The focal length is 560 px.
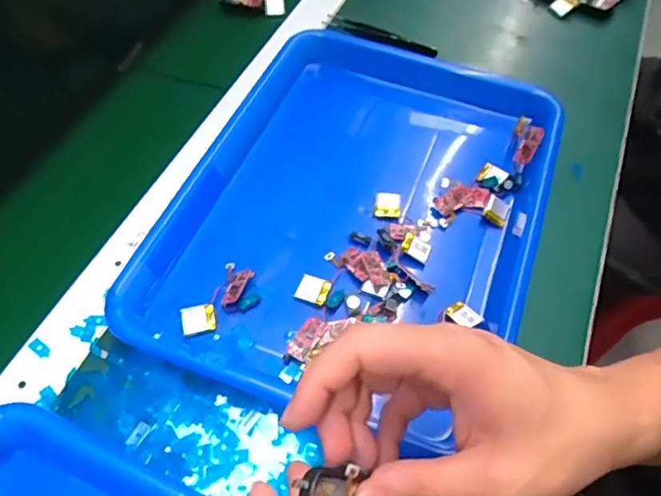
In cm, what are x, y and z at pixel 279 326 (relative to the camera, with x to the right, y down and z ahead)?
(-3.4, 5.2, 37.3)

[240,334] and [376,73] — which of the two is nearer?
[240,334]

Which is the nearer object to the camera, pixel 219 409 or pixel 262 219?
pixel 219 409

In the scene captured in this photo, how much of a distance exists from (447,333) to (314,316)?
16.5 centimetres

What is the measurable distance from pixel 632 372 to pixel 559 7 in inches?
17.83

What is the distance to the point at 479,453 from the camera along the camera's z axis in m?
0.217

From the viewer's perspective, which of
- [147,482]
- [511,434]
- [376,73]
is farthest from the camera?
[376,73]

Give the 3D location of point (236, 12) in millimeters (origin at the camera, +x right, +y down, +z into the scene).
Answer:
(-97, -244, 576)

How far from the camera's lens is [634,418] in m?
0.238

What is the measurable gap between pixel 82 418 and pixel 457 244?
277 mm

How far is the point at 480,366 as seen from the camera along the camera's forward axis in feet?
0.707

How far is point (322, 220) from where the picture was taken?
0.422 m

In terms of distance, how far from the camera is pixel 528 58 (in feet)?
1.772

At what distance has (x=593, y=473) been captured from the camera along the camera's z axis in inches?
8.77

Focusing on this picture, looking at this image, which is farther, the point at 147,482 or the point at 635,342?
the point at 635,342

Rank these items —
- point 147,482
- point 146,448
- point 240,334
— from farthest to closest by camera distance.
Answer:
point 240,334
point 146,448
point 147,482

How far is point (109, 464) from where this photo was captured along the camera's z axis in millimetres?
298

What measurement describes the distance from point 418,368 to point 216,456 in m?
0.164

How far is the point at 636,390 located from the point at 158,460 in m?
0.256

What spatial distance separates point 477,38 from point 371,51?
12.4cm

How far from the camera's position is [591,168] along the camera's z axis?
45.8 cm

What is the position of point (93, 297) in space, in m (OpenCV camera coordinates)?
(-0.163, 0.034, 0.383)

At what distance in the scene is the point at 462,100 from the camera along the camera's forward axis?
487mm
